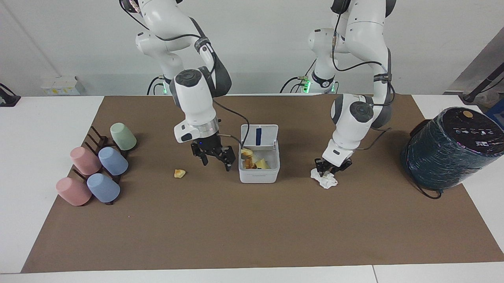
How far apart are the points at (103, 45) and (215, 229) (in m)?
1.56
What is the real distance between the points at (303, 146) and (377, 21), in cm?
53.4
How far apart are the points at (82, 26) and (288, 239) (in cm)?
177.8
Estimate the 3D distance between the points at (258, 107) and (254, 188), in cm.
43.6
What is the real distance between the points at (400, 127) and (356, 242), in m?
0.62
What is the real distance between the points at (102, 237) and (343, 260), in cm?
81.0
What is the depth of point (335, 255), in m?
0.80
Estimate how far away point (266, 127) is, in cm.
86.3
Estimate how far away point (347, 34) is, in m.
0.77
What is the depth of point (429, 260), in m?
0.81
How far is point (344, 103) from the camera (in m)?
0.74
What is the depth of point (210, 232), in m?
0.84
